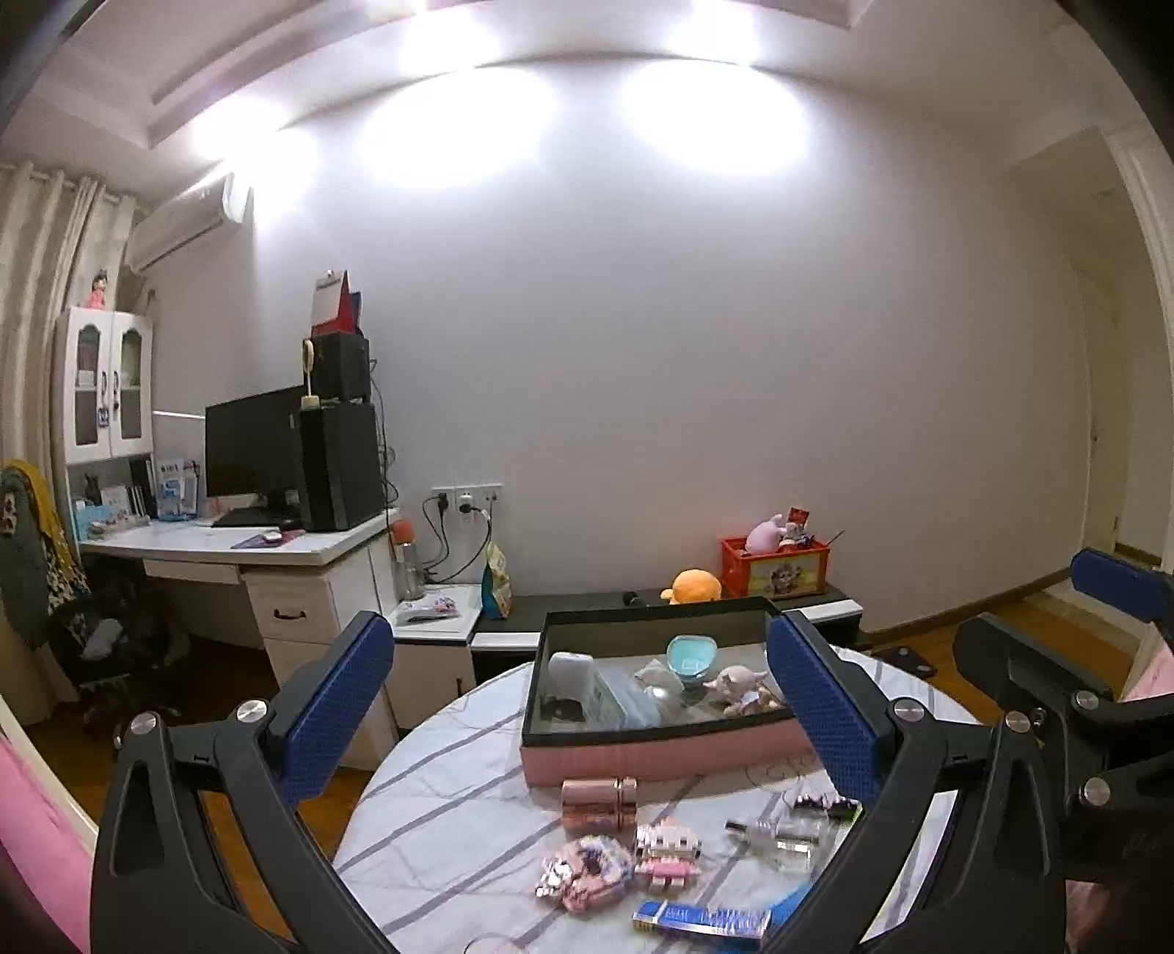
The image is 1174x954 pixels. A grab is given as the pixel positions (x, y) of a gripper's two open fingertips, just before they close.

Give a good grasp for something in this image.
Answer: [[730, 861], [741, 806]]

